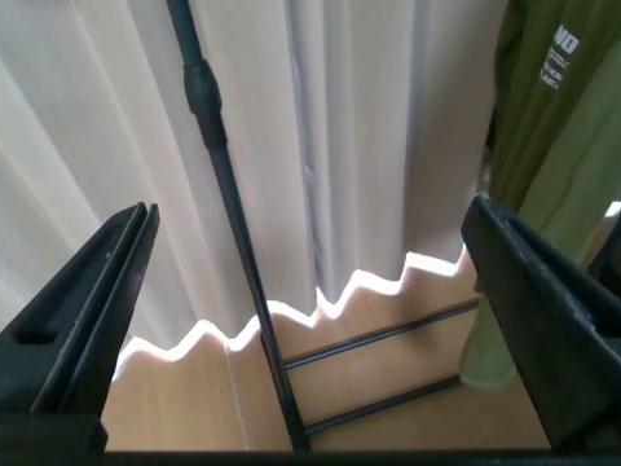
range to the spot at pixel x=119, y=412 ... 104.4 cm.
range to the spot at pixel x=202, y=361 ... 112.1 cm.
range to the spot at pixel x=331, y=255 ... 101.8 cm.
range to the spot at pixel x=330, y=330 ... 114.9 cm.
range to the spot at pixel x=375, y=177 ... 90.9 cm.
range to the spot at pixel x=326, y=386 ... 104.4 cm.
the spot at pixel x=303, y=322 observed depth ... 116.7 cm.
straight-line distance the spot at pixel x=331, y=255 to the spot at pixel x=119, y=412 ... 68.1 cm.
